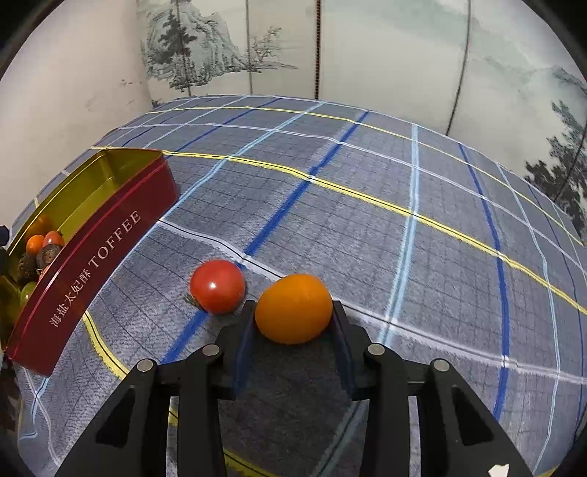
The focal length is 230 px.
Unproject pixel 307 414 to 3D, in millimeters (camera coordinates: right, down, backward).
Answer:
(8, 82, -90)

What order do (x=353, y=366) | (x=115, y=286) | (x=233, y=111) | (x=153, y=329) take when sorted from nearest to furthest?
(x=353, y=366)
(x=153, y=329)
(x=115, y=286)
(x=233, y=111)

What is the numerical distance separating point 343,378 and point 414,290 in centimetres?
8.9

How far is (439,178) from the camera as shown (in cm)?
22.8

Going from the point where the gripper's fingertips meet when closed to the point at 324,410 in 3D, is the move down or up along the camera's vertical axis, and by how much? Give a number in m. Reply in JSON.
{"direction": "down", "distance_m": 0.044}

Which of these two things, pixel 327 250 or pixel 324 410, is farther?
pixel 327 250

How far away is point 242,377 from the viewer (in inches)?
2.82

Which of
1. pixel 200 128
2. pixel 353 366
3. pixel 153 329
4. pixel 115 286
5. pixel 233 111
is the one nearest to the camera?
pixel 353 366

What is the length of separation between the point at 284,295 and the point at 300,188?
0.424 feet

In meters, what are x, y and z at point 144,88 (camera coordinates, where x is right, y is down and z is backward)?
(-1.159, -1.270, -1.150)

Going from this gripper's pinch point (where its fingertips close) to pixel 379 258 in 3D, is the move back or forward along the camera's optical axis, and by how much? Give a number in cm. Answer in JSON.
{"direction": "forward", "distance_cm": 2.2}

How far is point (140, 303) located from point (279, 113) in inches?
14.97

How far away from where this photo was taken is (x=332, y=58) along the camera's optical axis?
1.829ft

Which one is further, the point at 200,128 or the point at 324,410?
the point at 200,128

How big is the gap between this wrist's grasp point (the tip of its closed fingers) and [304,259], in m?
0.038

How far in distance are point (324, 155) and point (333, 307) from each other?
0.196 m

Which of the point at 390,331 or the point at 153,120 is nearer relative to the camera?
the point at 390,331

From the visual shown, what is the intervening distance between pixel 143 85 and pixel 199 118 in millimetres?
1598

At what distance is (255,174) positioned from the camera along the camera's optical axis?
21.9cm

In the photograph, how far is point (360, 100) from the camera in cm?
64.1

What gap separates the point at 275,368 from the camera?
0.347 feet

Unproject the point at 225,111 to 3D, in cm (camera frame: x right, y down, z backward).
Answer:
(-13.8, -28.5, -39.0)

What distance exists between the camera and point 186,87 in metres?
1.058

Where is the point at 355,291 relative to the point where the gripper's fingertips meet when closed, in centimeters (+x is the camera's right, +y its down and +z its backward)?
(3.9, -1.0, -0.6)

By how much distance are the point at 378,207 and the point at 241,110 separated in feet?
1.187

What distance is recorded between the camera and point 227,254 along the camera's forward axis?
15.1 centimetres

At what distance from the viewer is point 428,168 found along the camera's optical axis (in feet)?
0.792
